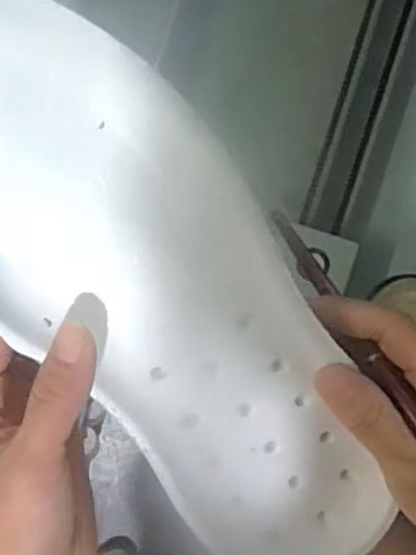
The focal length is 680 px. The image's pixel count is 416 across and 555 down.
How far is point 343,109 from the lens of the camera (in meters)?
0.65

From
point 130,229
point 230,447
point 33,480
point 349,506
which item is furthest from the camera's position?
point 349,506

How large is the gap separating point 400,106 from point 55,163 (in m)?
0.47

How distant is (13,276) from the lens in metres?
0.27

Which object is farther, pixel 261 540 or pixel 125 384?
pixel 261 540

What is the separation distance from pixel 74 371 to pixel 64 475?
4.1 centimetres

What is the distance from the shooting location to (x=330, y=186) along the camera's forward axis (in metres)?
0.64

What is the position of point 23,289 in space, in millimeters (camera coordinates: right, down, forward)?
(-74, 5, 270)

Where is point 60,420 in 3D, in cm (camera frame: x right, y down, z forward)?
(-5.5, 5.4, 25.0)

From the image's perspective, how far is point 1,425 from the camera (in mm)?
274

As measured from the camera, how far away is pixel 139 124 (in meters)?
0.27

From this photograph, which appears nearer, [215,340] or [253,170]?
[215,340]

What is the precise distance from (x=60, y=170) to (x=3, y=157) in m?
0.02

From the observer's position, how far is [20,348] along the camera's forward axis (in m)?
0.26

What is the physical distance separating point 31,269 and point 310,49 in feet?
1.55

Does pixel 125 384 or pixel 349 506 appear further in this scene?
pixel 349 506

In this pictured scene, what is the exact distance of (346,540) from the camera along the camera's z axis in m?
0.34

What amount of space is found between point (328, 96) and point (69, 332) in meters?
0.47

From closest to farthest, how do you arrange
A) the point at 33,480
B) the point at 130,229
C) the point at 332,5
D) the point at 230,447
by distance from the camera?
1. the point at 33,480
2. the point at 130,229
3. the point at 230,447
4. the point at 332,5

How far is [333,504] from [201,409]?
0.299ft

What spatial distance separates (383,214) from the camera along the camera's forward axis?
65.5 cm

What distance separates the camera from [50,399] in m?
0.25

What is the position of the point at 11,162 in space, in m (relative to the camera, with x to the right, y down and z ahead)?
(-0.076, -0.044, 0.258)
